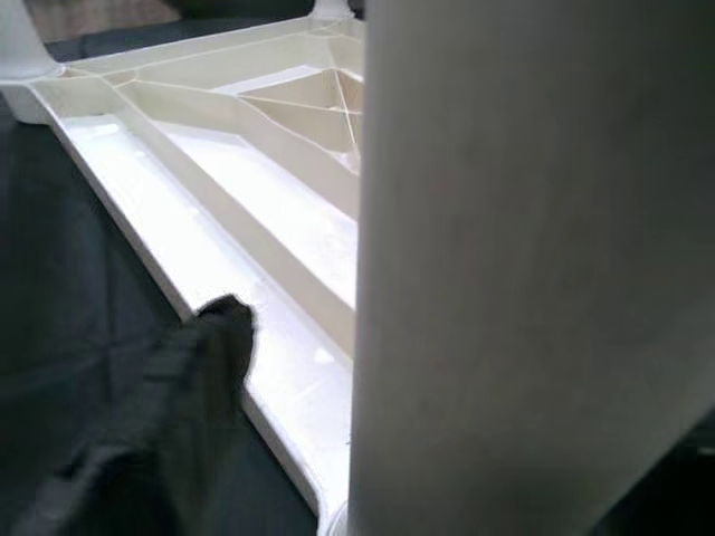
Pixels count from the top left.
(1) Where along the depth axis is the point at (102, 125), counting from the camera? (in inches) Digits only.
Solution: 11.8
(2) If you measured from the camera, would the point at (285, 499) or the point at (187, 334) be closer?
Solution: point at (187, 334)
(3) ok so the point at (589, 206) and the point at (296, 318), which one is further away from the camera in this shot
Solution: point at (296, 318)
